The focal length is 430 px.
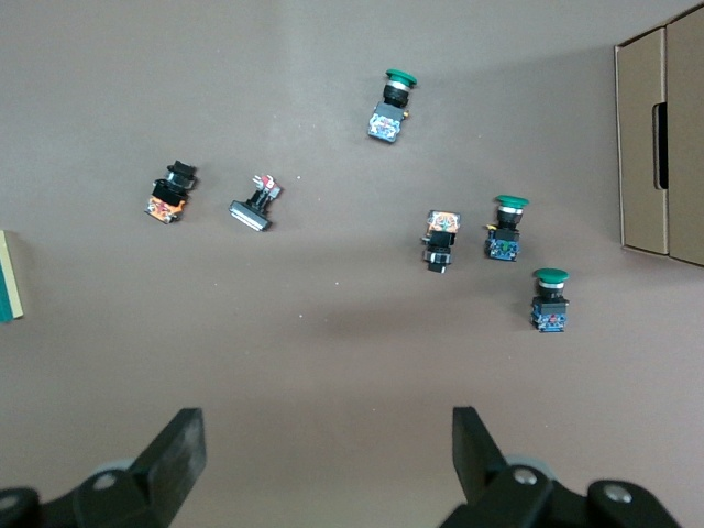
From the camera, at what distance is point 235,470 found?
24.76 inches

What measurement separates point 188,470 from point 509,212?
0.466m

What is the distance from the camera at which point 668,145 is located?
435 millimetres

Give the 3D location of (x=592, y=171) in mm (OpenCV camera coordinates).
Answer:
(295, -118, 526)

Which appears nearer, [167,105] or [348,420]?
[167,105]

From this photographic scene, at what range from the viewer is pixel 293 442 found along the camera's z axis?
61.6 centimetres

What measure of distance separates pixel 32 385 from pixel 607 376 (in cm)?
81.6

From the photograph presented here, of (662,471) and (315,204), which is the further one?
(662,471)

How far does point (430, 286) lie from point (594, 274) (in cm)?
21.3

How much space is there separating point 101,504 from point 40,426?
2.278 ft

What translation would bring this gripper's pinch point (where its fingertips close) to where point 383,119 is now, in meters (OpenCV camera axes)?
(0.044, -0.231, 0.333)

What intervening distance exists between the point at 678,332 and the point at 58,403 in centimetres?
87.4

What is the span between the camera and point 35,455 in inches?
25.02

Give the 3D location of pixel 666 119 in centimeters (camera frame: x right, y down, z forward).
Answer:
(32.0, -15.0, 43.3)

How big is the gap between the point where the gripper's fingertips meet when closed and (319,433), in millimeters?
486

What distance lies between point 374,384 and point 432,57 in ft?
1.406

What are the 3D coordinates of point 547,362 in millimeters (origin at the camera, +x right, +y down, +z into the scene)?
(262, 132, 578)

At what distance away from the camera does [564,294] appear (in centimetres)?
55.8

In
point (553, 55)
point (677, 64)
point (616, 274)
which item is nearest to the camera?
point (677, 64)

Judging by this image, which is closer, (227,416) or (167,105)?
(167,105)

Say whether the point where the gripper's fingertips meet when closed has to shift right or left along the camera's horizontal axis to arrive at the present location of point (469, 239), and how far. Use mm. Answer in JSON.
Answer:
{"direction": "right", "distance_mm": 158}

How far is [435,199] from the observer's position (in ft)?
1.770

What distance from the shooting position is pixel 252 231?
55.5 centimetres

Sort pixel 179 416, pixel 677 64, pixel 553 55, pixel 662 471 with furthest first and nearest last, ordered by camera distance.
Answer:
pixel 662 471 → pixel 553 55 → pixel 677 64 → pixel 179 416

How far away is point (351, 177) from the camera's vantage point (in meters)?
0.538

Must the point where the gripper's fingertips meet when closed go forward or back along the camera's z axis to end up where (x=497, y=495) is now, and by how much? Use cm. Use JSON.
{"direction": "back", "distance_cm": 6.6}

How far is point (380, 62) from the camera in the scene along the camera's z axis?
0.509m
